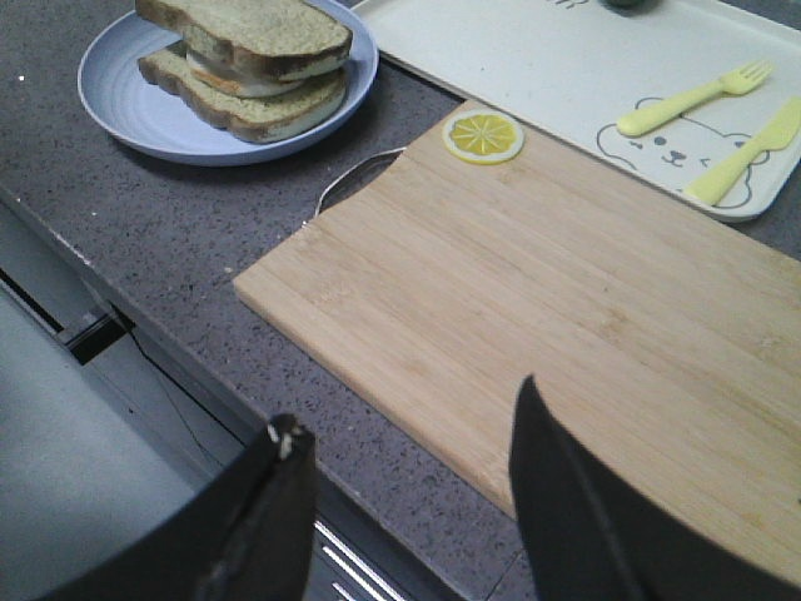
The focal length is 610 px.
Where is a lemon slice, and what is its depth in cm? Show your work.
Location: (484, 137)
Endpoints: (442, 136), (523, 136)
Size in the image = 523 - 442 = 81 px
Physical size ≈ 5.8 cm
Depth = focal length * physical size / size in the image = 610 * 5.8 / 81 = 43.7 cm
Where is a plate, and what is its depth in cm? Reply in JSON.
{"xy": [148, 119], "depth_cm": 47.4}
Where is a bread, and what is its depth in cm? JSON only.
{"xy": [277, 118], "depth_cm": 44.6}
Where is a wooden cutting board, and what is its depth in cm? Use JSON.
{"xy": [459, 278], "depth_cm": 36.7}
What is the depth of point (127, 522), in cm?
107.7
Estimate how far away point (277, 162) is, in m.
0.45
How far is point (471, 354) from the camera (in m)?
0.34
